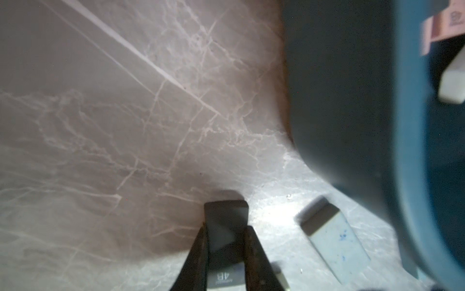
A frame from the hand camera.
- Check whether the pale blue-grey eraser at pixel (332, 242) measures more than 1 cm from side to side. Yes or no?
- yes
- need distance the grey marble table at pixel (100, 126) to the pale blue-grey eraser at pixel (332, 242)
- The distance is about 14.5 cm.
- So how long's the pale blue-grey eraser at pixel (332, 242)?
- 4.5 cm end to end.
- depth from camera for the pale blue-grey eraser at pixel (332, 242)
- Close to 9.9 cm.
